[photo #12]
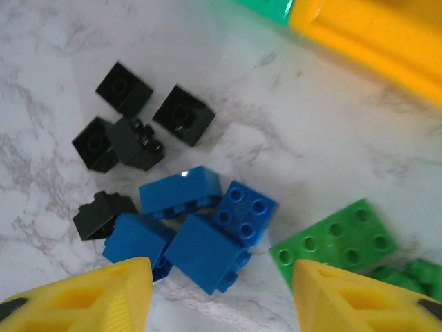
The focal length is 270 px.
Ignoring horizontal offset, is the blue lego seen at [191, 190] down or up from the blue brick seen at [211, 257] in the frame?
up
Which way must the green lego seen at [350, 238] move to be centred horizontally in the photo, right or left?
left
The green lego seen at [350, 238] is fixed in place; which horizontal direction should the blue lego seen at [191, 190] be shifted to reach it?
right
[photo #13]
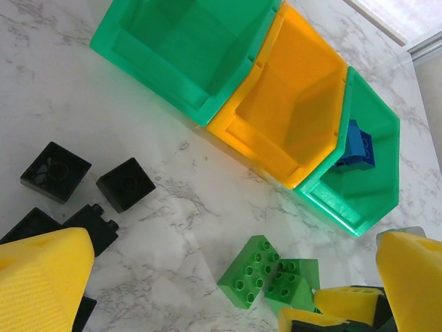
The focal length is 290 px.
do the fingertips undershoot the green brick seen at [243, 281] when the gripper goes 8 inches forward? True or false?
false
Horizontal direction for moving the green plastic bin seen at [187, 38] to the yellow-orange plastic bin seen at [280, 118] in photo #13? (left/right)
right
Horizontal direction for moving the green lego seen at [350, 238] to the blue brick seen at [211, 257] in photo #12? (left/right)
left
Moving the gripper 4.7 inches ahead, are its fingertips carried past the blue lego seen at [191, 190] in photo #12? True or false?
true
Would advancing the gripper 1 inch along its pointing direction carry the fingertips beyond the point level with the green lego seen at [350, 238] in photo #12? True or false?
false
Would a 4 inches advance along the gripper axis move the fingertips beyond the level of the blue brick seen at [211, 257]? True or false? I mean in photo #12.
true
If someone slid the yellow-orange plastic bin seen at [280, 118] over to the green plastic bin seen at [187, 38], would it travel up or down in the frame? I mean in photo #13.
up
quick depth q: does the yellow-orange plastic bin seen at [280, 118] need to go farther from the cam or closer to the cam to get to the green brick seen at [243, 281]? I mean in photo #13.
closer
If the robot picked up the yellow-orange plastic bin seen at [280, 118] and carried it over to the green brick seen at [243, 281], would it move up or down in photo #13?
down
